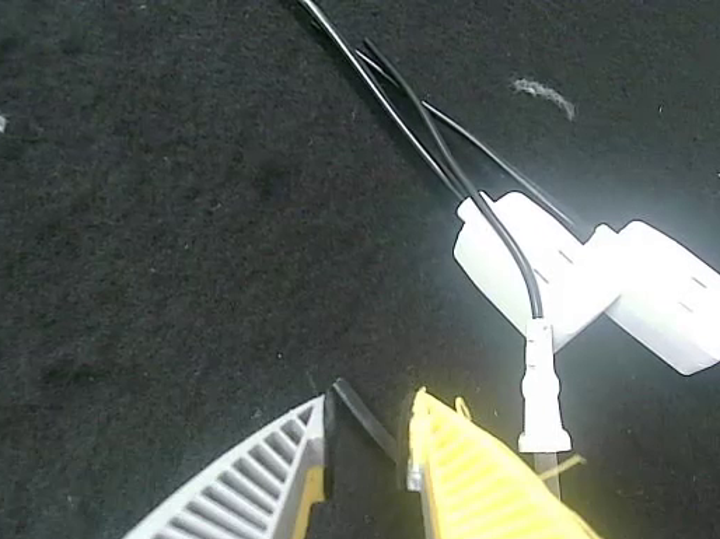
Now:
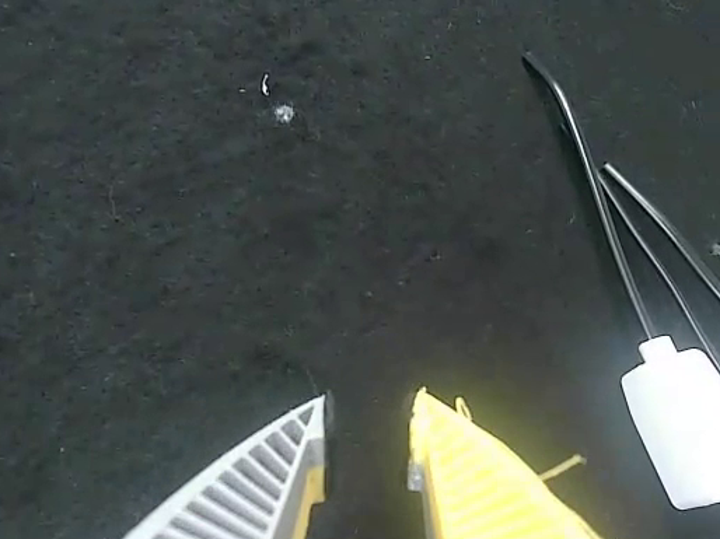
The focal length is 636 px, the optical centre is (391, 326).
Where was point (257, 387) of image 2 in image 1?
[62, 408]
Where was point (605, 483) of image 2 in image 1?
[469, 359]
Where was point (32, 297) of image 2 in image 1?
out of view
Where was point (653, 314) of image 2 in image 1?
[470, 175]
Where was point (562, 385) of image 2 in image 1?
[394, 282]
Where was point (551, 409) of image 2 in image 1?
[389, 309]
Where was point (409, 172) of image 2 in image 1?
[160, 131]
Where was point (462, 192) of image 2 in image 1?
[225, 130]
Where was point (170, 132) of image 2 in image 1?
out of view
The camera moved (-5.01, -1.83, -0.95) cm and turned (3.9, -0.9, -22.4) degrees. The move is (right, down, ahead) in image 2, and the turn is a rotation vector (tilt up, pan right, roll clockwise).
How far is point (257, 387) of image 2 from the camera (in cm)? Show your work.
In image 1: (62, 408)
Lens distortion: small
Corrected for the turn = (62, 408) rotated by (-3.9, 0.9, 22.4) degrees = (58, 321)
Shift in x = 58 - 257 = -199 px
Pixels from centre = 58 - 391 = -333 px
Depth = (focal length * move right - pixels from centre * move ahead) / shift = (636 * (-5.01) - (-333) * (-0.95)) / (-199) = (-3186.36 - 316.35) / (-199) = -3502.71 / (-199) = 17.6 cm
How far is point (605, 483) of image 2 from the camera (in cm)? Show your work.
In image 1: (469, 359)
Lens distortion: small
Corrected for the turn = (469, 359) rotated by (-3.9, 0.9, 22.4) degrees = (452, 431)
Shift in x = 452 - 605 = -153 px
Pixels from centre = 452 - 391 = 61 px
Depth = (focal length * move right - pixels from centre * move ahead) / shift = (636 * (-5.01) - 61 * (-0.95)) / (-153) = (-3186.36 - (-57.95)) / (-153) = -3128.41 / (-153) = 20.4 cm
